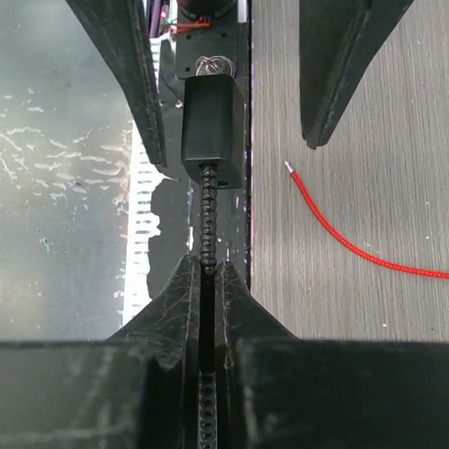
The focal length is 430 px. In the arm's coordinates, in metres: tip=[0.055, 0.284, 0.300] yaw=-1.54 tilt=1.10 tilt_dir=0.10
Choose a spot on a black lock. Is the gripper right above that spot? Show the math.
Black lock: at (212, 105)
Going straight down, the gripper lands at: (256, 292)
Gap right in the picture ≈ 0.004 m
Gap up in the picture ≈ 0.048 m
Picture right, in the arm's axes = (cos(yaw), sin(yaw)) = (cos(-1.54), sin(-1.54)) = (0.031, -1.000)
Picture up, in the arm's axes = (-sin(yaw), cos(yaw)) = (1.000, 0.031)
Move = gap right × picture right + gap up × picture up = 0.004 × (0.031, -1.000) + 0.048 × (1.000, 0.031) = (0.048, -0.003) m
Target = tip + move = (0.055, 0.284) + (0.048, -0.003) = (0.103, 0.281) m
Distance to move = √(0.048² + (-0.003)²) = 0.048 m
Lined up (within 0.02 m)? 0.048 ≥ 0.02, so no
